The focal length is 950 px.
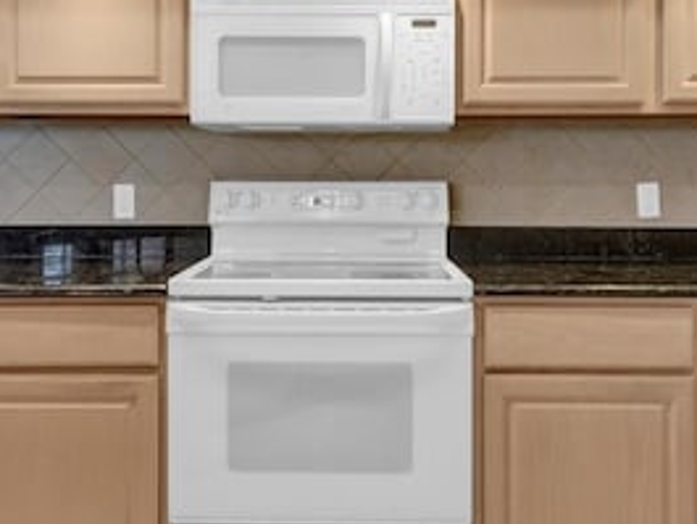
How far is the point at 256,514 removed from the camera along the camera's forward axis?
2.36 meters

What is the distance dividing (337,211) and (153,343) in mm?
754

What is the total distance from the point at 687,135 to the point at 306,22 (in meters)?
1.26

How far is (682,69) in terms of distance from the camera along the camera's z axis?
2.57 m

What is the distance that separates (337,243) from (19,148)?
41.3 inches

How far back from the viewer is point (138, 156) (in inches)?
117

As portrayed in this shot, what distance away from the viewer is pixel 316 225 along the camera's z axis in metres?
2.86

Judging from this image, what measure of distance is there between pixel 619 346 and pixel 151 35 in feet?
4.85

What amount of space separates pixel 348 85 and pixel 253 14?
32cm

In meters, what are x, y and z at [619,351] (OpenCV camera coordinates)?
(0.65, 0.21, 2.35)

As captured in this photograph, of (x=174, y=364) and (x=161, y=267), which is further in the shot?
(x=161, y=267)

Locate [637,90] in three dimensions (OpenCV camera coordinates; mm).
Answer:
(793, -471, 2588)

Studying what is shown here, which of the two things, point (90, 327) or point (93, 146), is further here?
point (93, 146)

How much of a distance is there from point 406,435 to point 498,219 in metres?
0.89

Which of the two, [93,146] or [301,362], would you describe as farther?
[93,146]

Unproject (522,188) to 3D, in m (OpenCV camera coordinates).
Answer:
(0.54, -0.23, 2.96)

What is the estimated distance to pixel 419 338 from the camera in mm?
2311

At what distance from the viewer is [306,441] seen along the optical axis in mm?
2353

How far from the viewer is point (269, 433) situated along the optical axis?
2.35 m

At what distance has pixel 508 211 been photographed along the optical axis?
2957 mm

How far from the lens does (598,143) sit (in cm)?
295
